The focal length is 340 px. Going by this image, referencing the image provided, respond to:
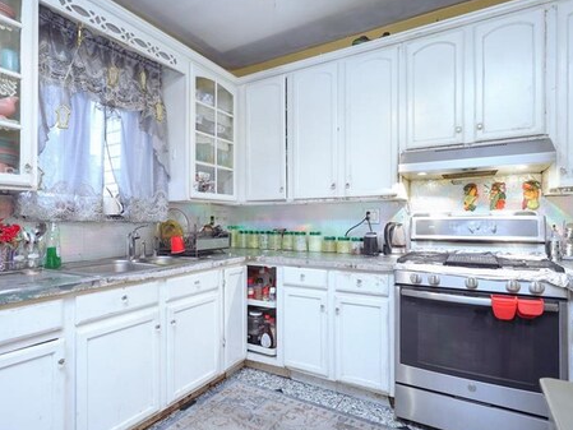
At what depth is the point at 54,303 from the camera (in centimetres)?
139

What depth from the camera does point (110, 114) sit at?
7.43 feet

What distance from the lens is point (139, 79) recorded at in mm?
2386

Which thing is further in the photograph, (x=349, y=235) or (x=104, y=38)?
(x=349, y=235)

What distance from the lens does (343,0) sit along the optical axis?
97.7 inches

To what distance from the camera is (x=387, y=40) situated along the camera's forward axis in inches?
98.1

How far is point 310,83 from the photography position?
9.13 ft

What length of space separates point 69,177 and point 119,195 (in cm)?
35

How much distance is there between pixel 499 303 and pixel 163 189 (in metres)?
2.25

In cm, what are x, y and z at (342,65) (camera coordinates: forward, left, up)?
(266, -42, 113)

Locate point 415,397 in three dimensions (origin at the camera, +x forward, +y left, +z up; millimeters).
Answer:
(2027, -743, -1067)

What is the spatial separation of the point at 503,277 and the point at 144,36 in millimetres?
2547

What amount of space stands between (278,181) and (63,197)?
1598 millimetres

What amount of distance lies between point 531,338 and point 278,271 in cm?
151

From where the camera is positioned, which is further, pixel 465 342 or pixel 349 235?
pixel 349 235

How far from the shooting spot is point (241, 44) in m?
3.03

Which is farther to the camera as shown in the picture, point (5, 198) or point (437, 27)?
point (437, 27)

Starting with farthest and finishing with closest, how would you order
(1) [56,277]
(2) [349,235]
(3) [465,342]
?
(2) [349,235] → (3) [465,342] → (1) [56,277]

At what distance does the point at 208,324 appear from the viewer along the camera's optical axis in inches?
90.1

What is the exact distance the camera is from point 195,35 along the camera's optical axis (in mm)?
2854

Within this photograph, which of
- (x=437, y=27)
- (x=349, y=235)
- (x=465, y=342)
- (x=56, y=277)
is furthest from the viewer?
(x=349, y=235)

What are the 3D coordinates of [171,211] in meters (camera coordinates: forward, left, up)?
(2.87, 0.99, 0.03)

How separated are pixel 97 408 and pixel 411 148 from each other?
2.40 m
